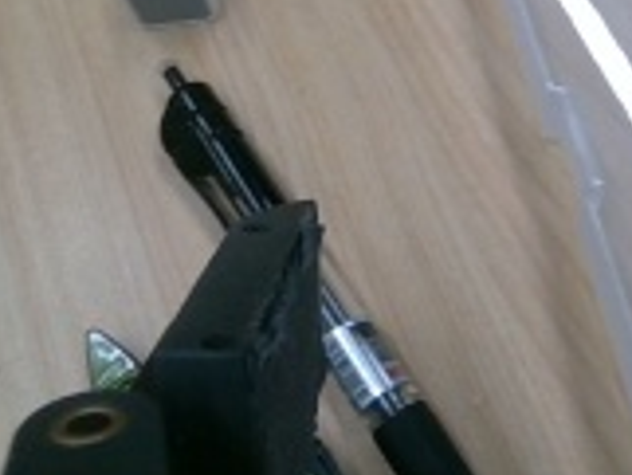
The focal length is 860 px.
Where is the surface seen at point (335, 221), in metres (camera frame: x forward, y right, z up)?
(0.181, 0.005, 0.003)

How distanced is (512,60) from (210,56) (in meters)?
0.071

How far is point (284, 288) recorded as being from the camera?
8.7 cm

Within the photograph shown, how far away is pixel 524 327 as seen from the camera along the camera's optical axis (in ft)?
0.543

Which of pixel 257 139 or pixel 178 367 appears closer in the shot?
pixel 178 367

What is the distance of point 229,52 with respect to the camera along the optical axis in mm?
204

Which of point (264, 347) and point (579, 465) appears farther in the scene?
point (579, 465)

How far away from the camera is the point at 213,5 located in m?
0.206

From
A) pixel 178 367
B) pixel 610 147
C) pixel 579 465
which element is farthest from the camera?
pixel 610 147

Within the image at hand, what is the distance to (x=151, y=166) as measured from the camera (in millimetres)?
194

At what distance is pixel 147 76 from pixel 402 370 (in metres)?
0.094

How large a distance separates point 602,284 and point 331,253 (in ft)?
0.182

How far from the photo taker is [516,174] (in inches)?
7.05

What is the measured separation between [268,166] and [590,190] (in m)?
0.070

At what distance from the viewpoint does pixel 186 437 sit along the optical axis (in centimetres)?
7.4

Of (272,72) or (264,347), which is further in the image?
(272,72)

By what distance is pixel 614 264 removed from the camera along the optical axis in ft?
0.549

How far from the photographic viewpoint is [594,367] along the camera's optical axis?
0.525ft

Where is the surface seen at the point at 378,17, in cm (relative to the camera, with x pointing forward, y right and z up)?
(20.2, 1.5, 5.2)

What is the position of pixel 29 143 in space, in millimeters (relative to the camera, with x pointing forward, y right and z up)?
(202, -64, 22)

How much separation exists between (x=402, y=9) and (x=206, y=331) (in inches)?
5.64

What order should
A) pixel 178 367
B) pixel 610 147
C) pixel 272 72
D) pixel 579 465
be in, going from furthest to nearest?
pixel 272 72 → pixel 610 147 → pixel 579 465 → pixel 178 367
